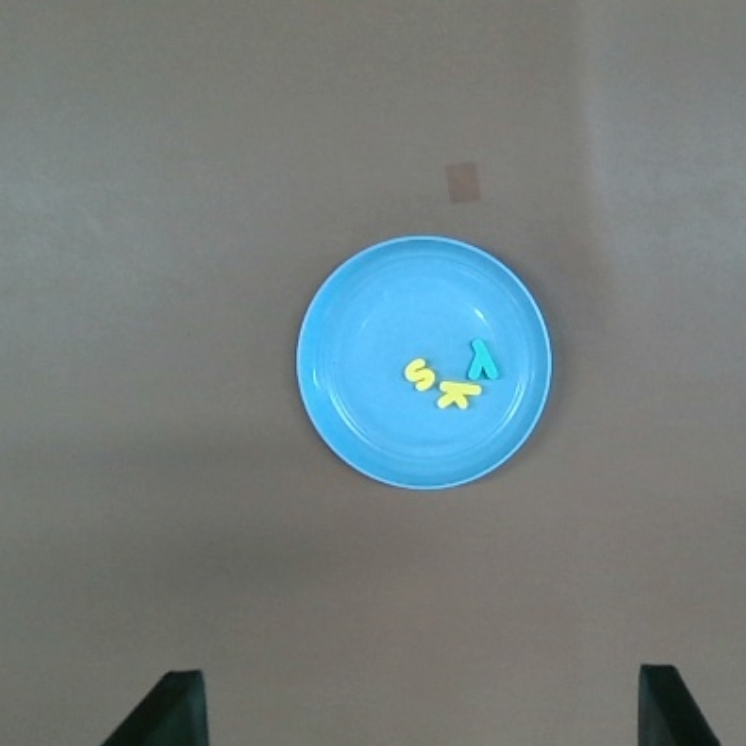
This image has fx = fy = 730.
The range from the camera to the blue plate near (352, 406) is 0.592 m.
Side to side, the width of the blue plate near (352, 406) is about 0.199 m.
